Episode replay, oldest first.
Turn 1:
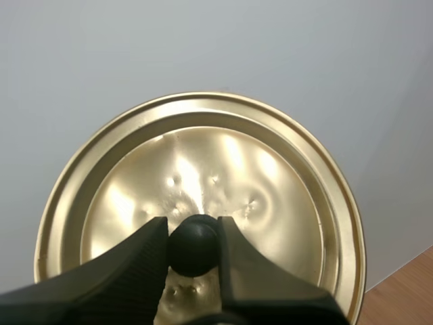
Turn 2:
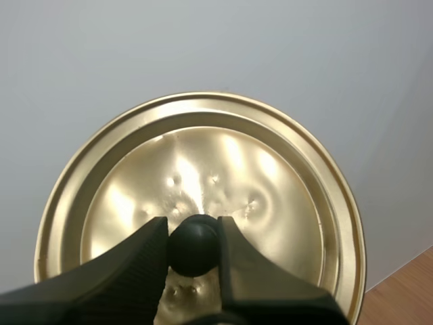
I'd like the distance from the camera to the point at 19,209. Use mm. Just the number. 300
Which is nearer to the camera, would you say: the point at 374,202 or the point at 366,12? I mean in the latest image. point at 366,12
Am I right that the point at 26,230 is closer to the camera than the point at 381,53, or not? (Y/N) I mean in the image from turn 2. Y
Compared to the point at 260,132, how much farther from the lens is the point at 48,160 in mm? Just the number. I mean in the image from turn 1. 140
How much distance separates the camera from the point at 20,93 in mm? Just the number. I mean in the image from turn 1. 264
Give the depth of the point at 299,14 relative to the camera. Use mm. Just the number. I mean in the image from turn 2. 309
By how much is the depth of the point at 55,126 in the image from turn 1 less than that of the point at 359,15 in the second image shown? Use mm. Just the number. 49
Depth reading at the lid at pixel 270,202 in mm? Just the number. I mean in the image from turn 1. 148
